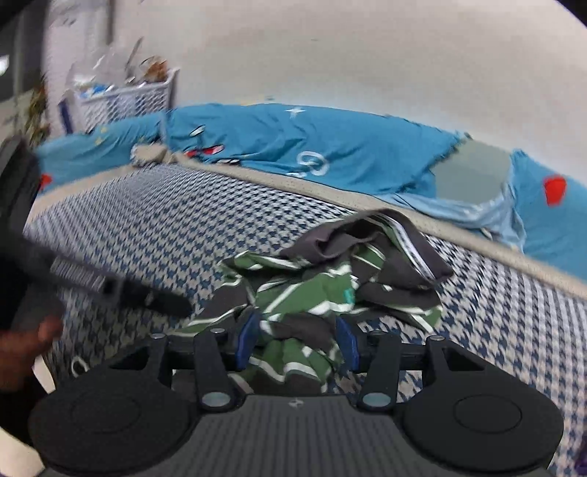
(1) distance from point x=336, y=164 to the blue-and-beige houndstooth mattress at x=176, y=220?
a) 0.318m
b) 0.203m
Solution: a
(2) Which is further off, the blue-and-beige houndstooth mattress at x=176, y=220 or point x=284, y=182?
a) point x=284, y=182
b) the blue-and-beige houndstooth mattress at x=176, y=220
Solution: a
(3) What is the depth value of point x=286, y=170?
a) 0.949m
b) 0.563m
Solution: b
